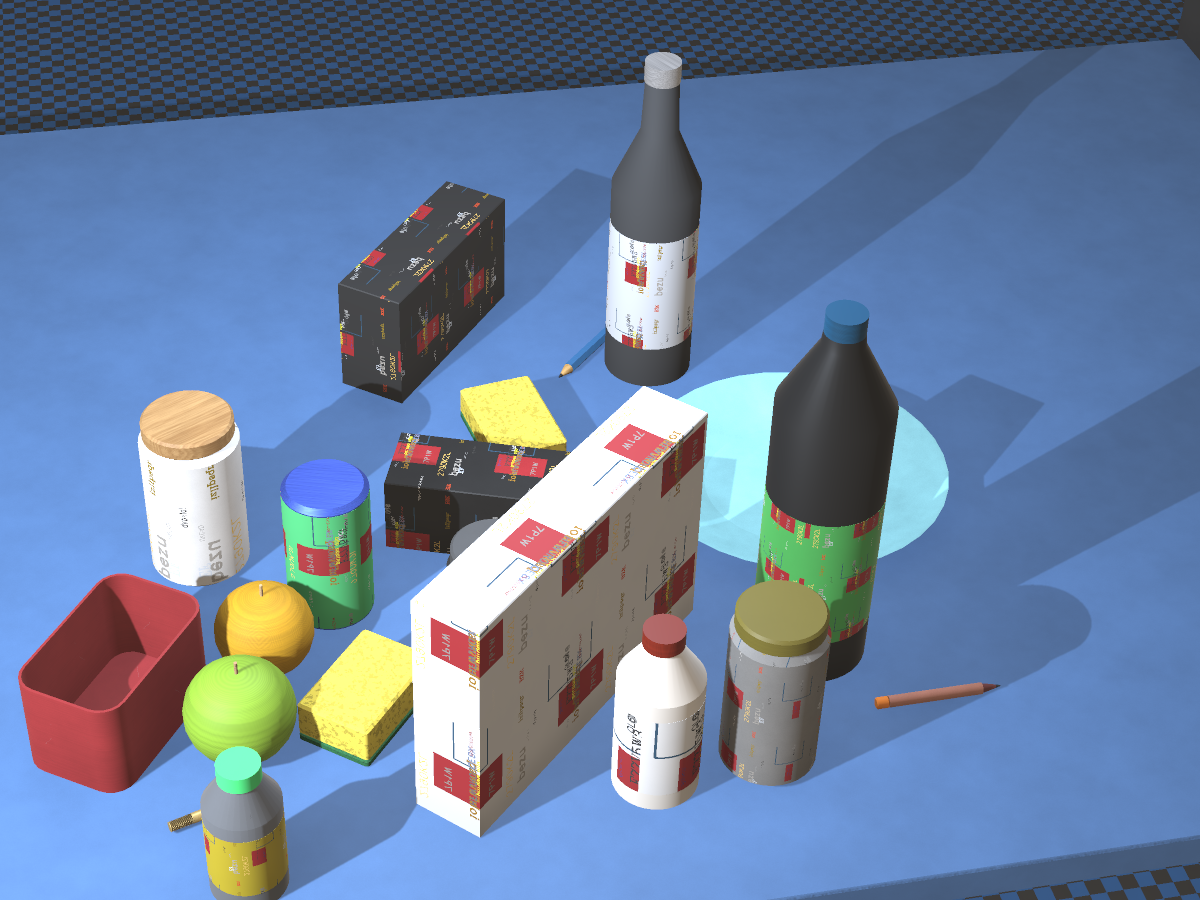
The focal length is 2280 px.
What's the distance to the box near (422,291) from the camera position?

1.9 m

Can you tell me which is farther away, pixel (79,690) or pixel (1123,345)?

pixel (1123,345)

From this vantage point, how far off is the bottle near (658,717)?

1.6 m

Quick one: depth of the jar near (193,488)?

1.7 m

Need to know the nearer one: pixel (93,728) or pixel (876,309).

pixel (93,728)

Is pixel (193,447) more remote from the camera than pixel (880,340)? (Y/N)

N

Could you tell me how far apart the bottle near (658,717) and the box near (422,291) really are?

0.5 m

